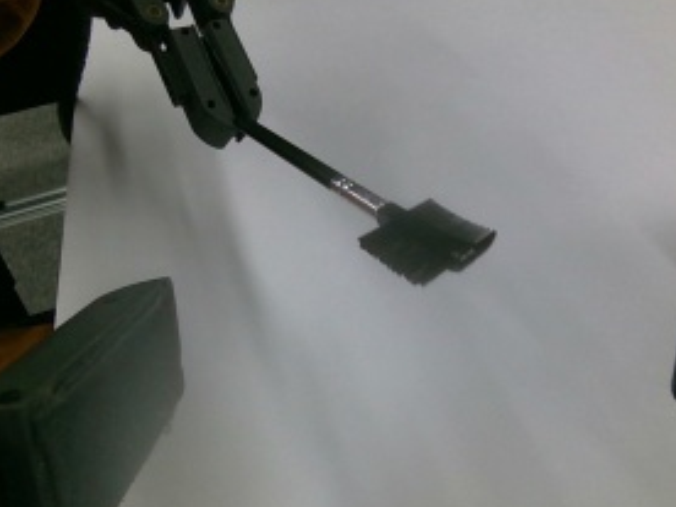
### depth check: the spot at column 398, row 297 vs the spot at column 287, row 126, which is farther
spot at column 287, row 126

### What's the camera's distance to the spot at column 295, row 42? I need it in m. Leave out the unit.
0.422

### What's the distance from my viewpoint to the spot at column 669, row 417? I need it in m. Leave out the unit.
0.198

### Estimate how far the spot at column 292, row 104 lies from the spot at column 611, row 415 in the physical scene. I need it in m. Leave out the unit.
0.272

### Which is the far one, the spot at column 535, row 33 or the spot at column 611, row 415?
spot at column 535, row 33

### Along the viewing direction, how far away is the spot at column 292, row 104? I need it in m. Leave out the unit.
0.367

